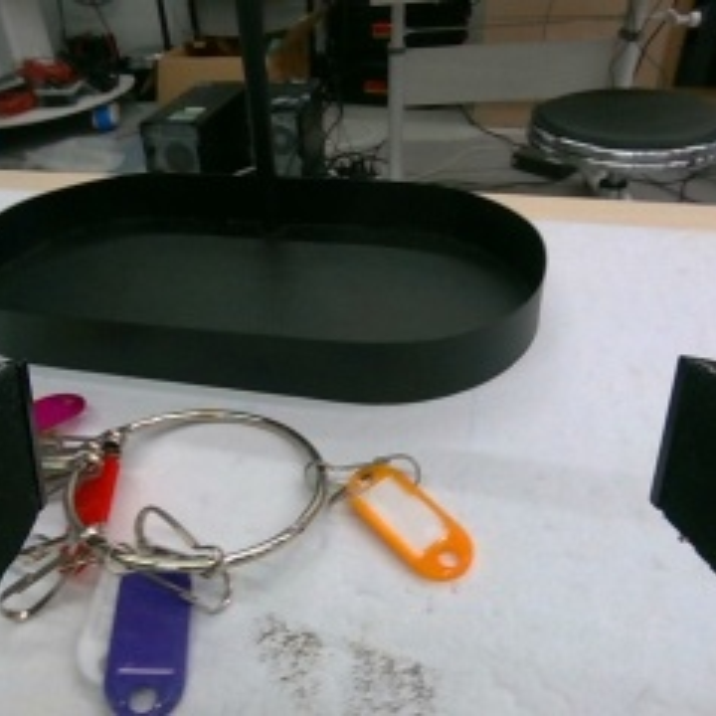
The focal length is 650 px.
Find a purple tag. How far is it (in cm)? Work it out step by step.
Location: (147, 654)
Edge pixels: (110, 641), (185, 646)
Size in the image = √((185 - 110)² + (646 - 641)²) = 75 px
True size ≈ 2.1 cm
Depth = focal length · true size / size in the image = 650 · 2.1 / 75 = 18.2 cm
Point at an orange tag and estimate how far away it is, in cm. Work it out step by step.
Location: (425, 535)
Edge pixels: (359, 469), (460, 571)
Size in the image = √((460 - 359)² + (571 - 469)²) = 144 px
True size ≈ 4.7 cm
Depth = focal length · true size / size in the image = 650 · 4.7 / 144 = 21.2 cm
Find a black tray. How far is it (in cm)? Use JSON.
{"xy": [332, 290], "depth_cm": 33.2}
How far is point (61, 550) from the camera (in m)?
0.209
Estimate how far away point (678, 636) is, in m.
0.174
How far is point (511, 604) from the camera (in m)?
0.186
